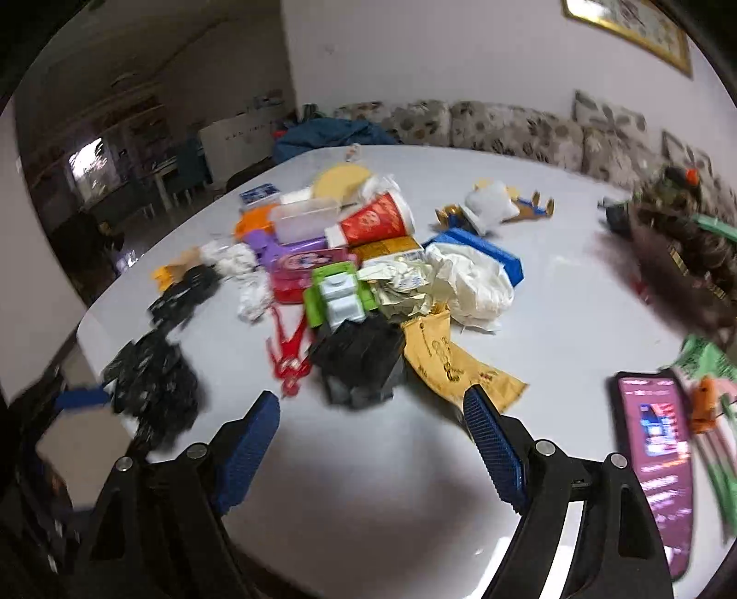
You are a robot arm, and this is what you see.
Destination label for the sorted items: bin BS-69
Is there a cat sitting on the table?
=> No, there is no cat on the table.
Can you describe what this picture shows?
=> A gripper reaches over a white table covered with assorted clutter, including a red paper cup, crumpled paper, black plastic bags and a phone, with a floral-patterned sofa behind it.
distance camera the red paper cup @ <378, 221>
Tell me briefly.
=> Depth: 247 mm.
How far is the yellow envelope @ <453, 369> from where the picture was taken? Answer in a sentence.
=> I'd estimate 142 mm.
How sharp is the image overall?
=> Somewhat soft and blurry
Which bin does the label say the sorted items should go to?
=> The sorted items should go to bin BS-69.
